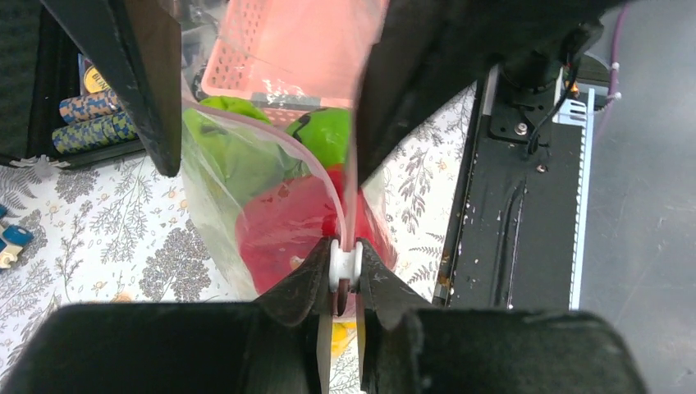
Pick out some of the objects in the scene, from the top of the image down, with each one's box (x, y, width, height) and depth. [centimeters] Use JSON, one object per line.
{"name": "pink plastic basket", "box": [202, 0, 185, 126], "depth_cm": 50.3}
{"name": "black tray", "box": [0, 0, 144, 168], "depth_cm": 49.9}
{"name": "patterned cylindrical can", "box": [53, 112, 84, 42], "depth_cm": 44.7}
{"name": "blue and white toy", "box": [0, 205, 34, 64], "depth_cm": 43.7}

